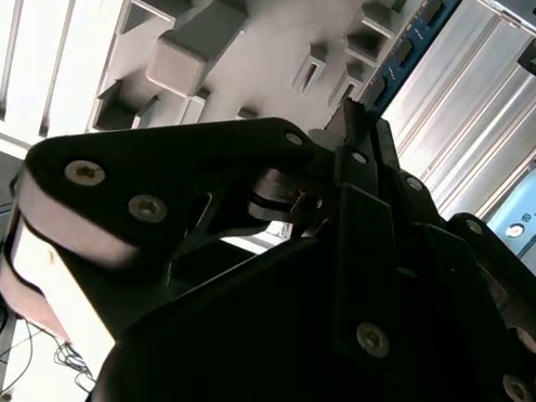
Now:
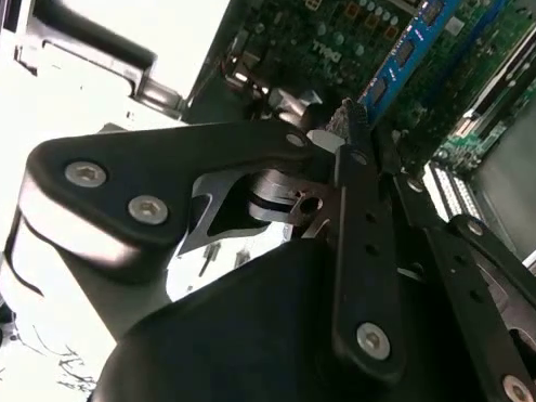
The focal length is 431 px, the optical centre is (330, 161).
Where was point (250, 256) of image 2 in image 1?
hidden
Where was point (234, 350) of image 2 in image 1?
on the gripper
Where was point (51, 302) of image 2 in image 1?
on the gripper
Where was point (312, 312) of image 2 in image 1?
on the gripper
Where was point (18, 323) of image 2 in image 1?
hidden
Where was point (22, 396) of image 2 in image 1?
[26, 379]
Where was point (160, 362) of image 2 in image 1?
on the gripper
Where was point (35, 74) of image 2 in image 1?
out of view
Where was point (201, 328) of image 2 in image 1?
on the gripper
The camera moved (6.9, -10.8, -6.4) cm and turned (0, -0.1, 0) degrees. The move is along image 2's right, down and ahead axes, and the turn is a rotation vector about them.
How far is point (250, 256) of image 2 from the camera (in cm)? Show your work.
Match in image 1: hidden, so can't triangulate
Estimated depth ≈ 48.9 cm
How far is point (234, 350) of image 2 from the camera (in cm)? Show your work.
Match in image 1: it moves with the camera, so can't triangulate
Estimated depth ≈ 6.3 cm
